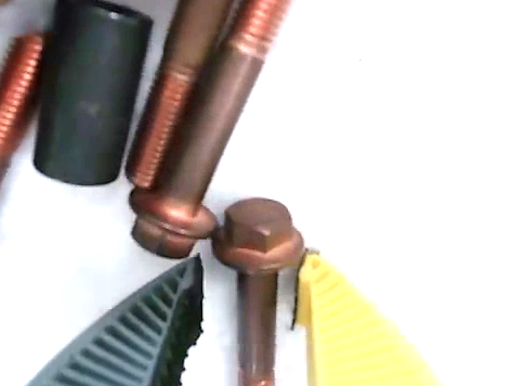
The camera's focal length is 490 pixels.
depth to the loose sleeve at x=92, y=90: 0.10 metres
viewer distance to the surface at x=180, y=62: 0.10 metres
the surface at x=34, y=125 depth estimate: 0.11 metres
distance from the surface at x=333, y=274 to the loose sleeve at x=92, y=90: 0.07 metres
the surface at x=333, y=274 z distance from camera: 0.11 metres
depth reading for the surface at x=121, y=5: 0.10 metres
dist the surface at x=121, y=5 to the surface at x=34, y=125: 0.04 metres
